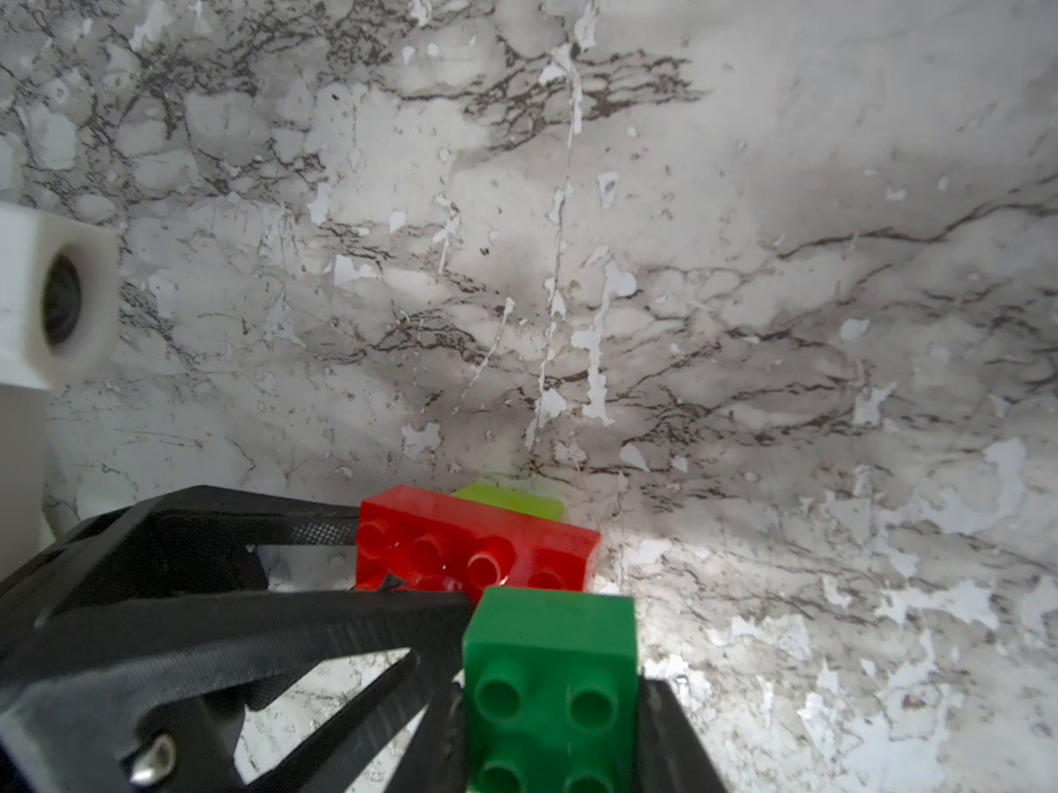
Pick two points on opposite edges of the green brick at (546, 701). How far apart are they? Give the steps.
True size ≈ 2.8 cm
Edge pixels: (465, 697), (634, 706)
Apparent size = √((634 − 465)² + (706 − 697)²) = 169 px
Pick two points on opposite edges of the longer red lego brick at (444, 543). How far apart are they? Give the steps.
True size ≈ 6.3 cm
Edge pixels: (357, 535), (595, 558)
Apparent size = √((595 − 357)² + (558 − 535)²) = 239 px
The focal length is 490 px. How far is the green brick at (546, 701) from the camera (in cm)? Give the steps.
Depth = focal length × true size ÷ apparent size = 490 × 2.8 ÷ 169 = 8.1 cm
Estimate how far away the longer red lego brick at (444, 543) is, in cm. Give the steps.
Depth = focal length × true size ÷ apparent size = 490 × 6.3 ÷ 239 = 12.9 cm
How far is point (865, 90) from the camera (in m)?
0.121
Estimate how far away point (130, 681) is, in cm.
8.3
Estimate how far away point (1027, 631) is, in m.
0.123
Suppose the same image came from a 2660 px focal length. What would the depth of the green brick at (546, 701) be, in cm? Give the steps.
Depth = focal length × true size ÷ apparent size = 2660 × 2.8 ÷ 169 = 44.1 cm
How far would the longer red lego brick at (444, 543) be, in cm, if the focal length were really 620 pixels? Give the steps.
Depth = focal length × true size ÷ apparent size = 620 × 6.3 ÷ 239 = 16.3 cm
